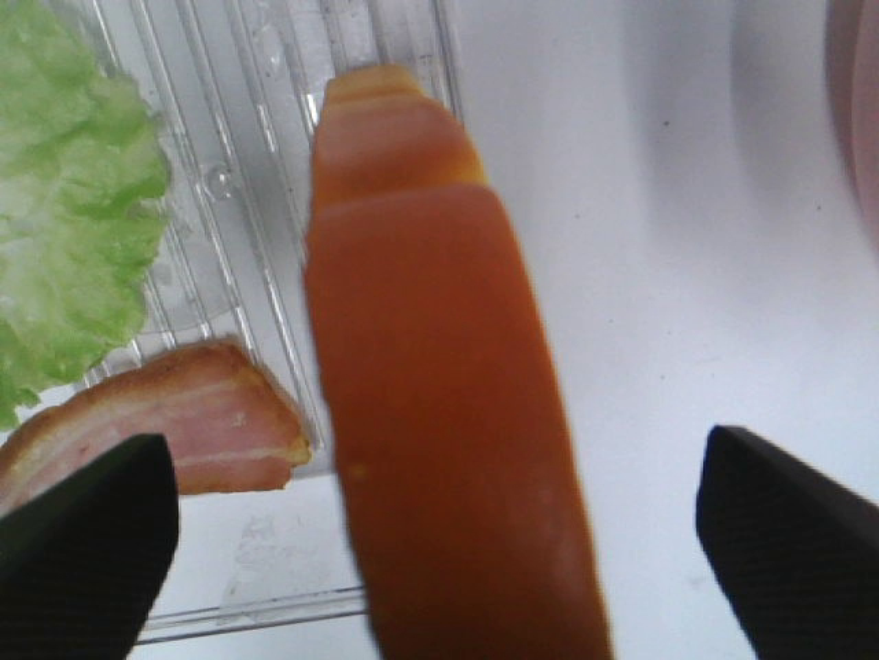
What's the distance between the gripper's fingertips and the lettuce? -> 4.8 in
